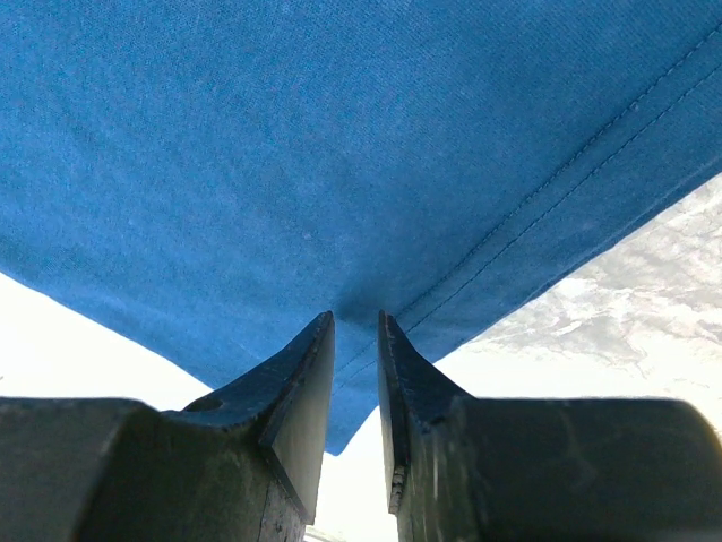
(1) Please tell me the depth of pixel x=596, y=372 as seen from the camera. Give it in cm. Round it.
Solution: Estimated at 16cm.
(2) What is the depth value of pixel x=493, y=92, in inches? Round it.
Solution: That's 4in.
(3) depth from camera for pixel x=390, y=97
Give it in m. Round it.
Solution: Approximately 0.10m.
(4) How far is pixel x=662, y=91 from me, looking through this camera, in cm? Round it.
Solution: Its depth is about 10cm.
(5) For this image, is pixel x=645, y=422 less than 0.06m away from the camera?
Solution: Yep
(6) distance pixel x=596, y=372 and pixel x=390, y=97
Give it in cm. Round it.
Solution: Approximately 13cm.
